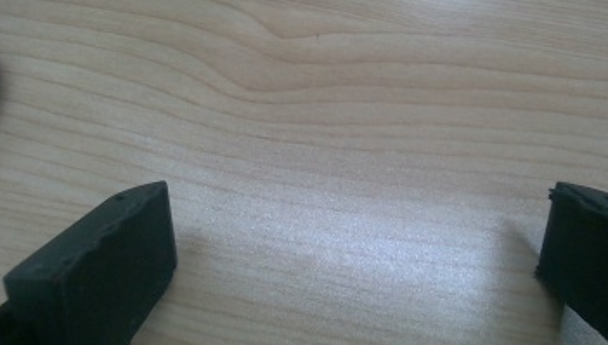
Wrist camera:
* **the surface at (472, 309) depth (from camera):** 0.092 m
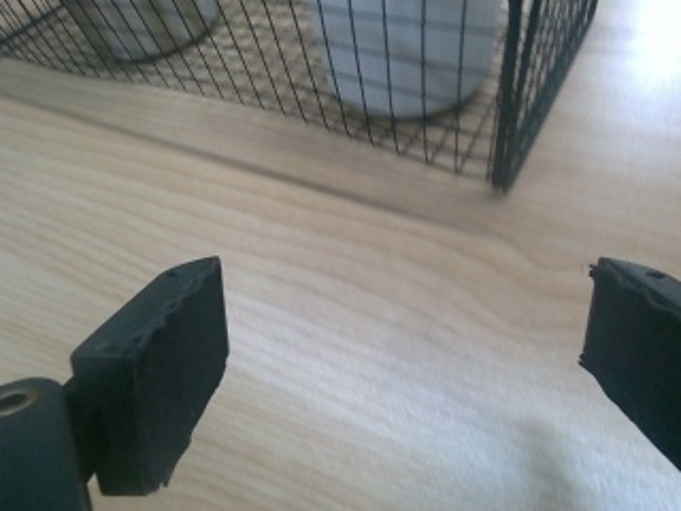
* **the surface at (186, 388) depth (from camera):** 0.079 m
